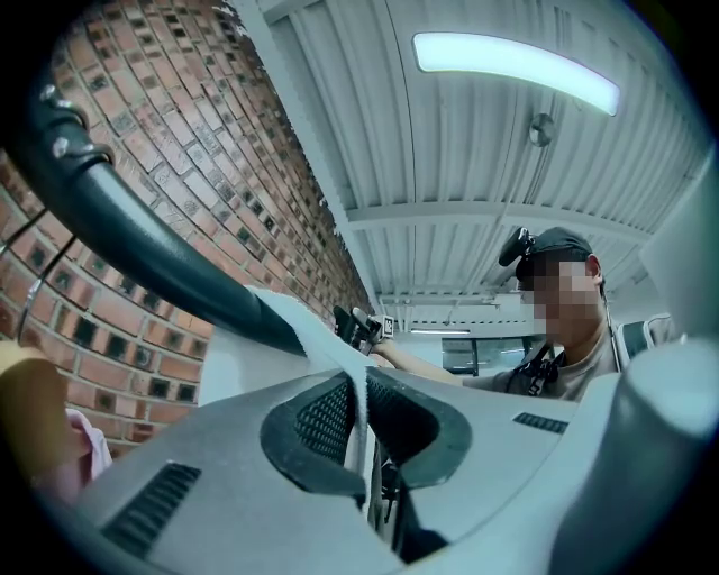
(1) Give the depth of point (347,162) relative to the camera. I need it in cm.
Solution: 119.7cm
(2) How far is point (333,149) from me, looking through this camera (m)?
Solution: 1.118m
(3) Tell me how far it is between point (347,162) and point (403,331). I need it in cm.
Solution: 381.9cm
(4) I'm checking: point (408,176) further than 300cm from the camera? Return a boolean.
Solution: False
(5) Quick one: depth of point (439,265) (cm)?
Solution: 217.0cm
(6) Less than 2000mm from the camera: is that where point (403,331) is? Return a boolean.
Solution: False
